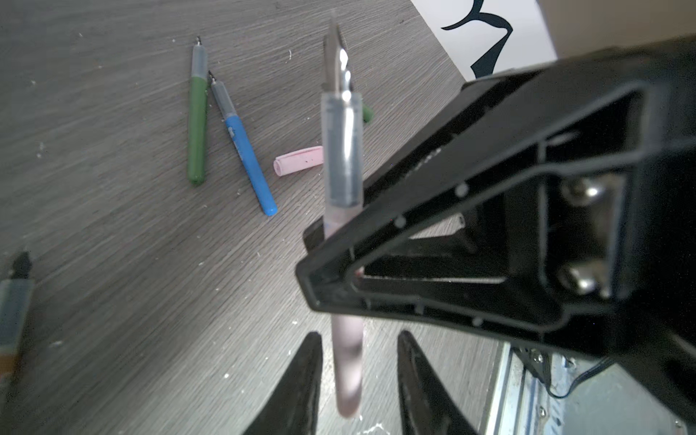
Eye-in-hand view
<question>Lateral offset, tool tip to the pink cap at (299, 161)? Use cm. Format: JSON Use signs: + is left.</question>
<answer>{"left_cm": 4.8}</answer>
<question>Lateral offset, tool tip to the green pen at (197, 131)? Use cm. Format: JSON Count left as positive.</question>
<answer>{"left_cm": 11.6}</answer>
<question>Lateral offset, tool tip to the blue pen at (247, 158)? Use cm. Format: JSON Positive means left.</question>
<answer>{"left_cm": 8.5}</answer>
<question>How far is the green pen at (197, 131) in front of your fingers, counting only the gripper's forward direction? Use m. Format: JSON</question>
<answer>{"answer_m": 0.121}</answer>
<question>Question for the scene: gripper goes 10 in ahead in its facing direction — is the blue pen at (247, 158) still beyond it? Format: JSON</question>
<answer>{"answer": false}</answer>
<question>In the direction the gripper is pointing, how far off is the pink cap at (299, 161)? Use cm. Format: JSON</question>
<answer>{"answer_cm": 14.7}</answer>
